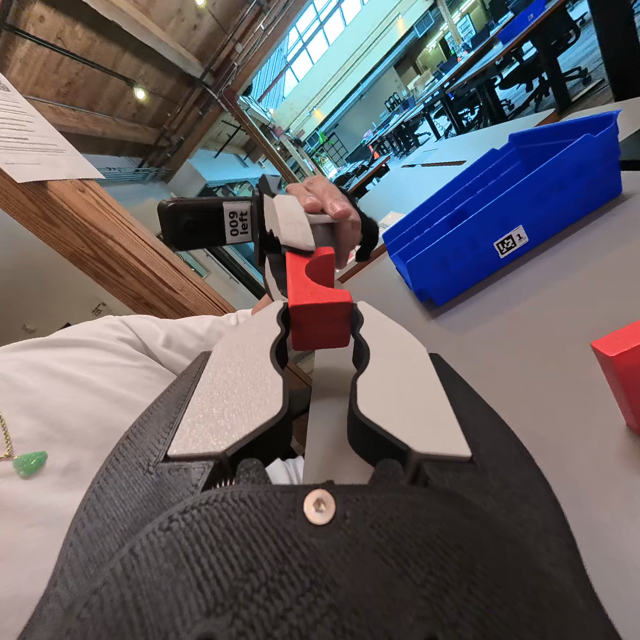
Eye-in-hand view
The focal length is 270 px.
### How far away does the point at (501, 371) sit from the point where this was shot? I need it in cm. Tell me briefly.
In camera coordinates, the point at (501, 371) has a depth of 28.9 cm.

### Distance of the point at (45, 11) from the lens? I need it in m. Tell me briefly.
From where the picture was taken, the point at (45, 11) is about 2.218 m away.

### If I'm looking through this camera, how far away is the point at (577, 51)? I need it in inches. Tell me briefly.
Seen from the camera, the point at (577, 51) lies at a depth of 131.8 in.

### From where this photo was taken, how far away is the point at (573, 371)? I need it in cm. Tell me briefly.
From the viewpoint of this photo, the point at (573, 371) is 24.4 cm away.

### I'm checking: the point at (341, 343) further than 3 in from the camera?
Yes

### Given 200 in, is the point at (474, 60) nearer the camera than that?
Yes

